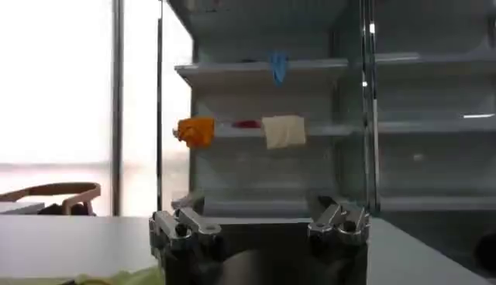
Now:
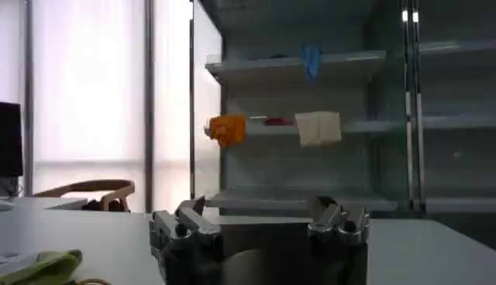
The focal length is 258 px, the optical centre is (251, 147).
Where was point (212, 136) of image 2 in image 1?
[181, 138]
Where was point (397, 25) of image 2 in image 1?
[357, 36]
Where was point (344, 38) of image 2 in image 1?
[311, 45]
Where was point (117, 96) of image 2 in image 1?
[82, 95]
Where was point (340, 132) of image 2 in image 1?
[305, 135]
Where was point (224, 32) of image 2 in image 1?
[195, 34]
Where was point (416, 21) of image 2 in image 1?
[372, 33]
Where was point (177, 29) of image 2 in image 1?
[147, 28]
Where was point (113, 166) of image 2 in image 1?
[77, 168]
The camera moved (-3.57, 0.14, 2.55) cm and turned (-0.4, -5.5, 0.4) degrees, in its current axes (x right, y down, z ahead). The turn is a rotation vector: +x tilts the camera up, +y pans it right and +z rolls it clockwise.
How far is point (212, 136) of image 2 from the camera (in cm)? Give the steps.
Match in image 1: (181, 138)
Lens distortion: small
With the camera's turn undone = (181, 138) rotated by (0.4, 5.5, -0.4) degrees = (207, 137)
Shift in x = 207 - 212 = -5 px, too small to triangulate
Depth by eye ≈ 129.1 cm
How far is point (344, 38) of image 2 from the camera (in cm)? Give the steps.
Match in image 1: (311, 45)
Lens distortion: small
With the camera's turn undone = (311, 45) rotated by (0.4, 5.5, -0.4) degrees = (337, 40)
Shift in x = 337 - 344 = -7 px, too small to triangulate
Depth by eye ≈ 158.1 cm
